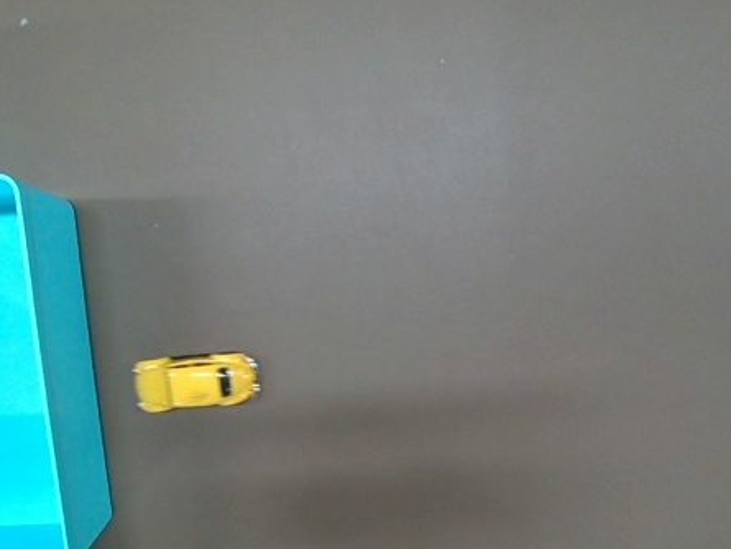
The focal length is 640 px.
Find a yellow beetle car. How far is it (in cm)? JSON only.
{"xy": [197, 382], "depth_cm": 54.5}
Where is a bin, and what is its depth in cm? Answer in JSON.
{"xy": [71, 365], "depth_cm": 53.2}
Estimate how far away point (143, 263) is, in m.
0.562
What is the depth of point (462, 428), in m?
0.576
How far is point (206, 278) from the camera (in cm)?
56.3
